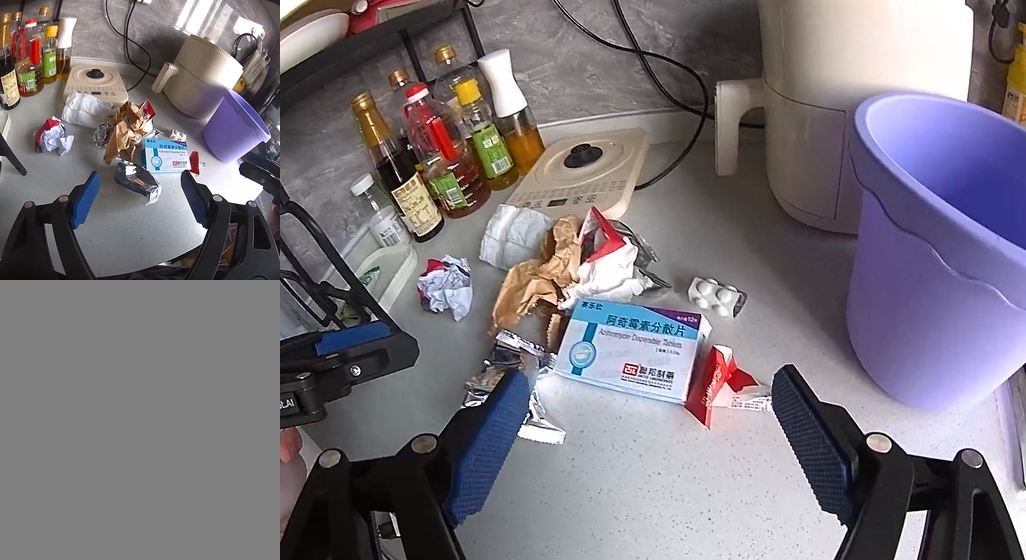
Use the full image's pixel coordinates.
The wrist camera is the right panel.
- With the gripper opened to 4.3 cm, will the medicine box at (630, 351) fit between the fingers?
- nope
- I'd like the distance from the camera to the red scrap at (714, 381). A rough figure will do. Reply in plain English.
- The red scrap at (714, 381) is at a depth of 23 cm.
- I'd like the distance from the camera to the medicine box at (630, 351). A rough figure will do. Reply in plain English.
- The estimated depth of the medicine box at (630, 351) from the camera is 26 cm.
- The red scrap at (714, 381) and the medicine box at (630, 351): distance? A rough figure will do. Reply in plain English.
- Going straight from the red scrap at (714, 381) to the medicine box at (630, 351) covers 6 cm.
